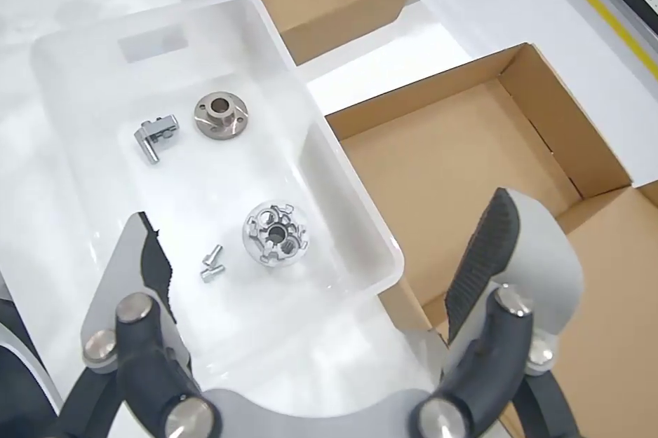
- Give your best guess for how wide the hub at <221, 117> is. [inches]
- about 2.2 in
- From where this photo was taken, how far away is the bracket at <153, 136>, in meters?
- about 0.337 m
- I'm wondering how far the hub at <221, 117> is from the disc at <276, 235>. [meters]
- about 0.138 m
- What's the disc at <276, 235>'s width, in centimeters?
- about 5.5 cm
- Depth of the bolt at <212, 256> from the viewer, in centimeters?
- about 31.7 cm
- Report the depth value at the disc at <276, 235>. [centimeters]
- about 30.2 cm
